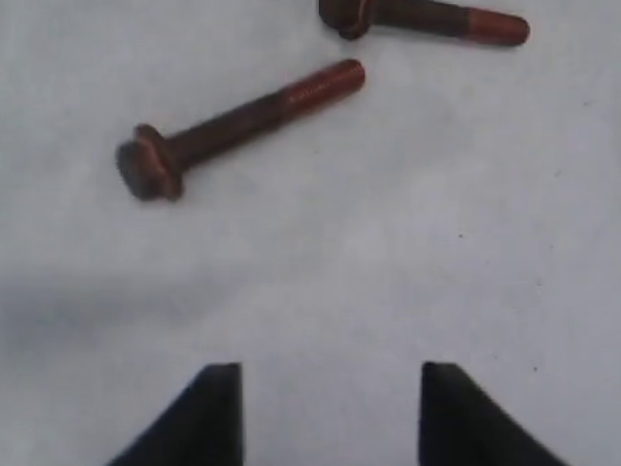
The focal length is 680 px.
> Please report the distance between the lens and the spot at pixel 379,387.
As far as I can tell, the spot at pixel 379,387 is 8.3 inches from the camera.
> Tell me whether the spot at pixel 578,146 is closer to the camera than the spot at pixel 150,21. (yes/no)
No.
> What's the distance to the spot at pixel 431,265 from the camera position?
The range from the camera to the spot at pixel 431,265 is 8.4 inches.
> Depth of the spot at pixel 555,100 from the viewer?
The z-distance from the camera to the spot at pixel 555,100 is 9.1 inches.
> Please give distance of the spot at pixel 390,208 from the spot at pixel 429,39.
Taking depth into account, the spot at pixel 390,208 and the spot at pixel 429,39 are 2.1 inches apart.
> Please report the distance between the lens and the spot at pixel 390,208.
The spot at pixel 390,208 has a depth from the camera of 8.1 inches.
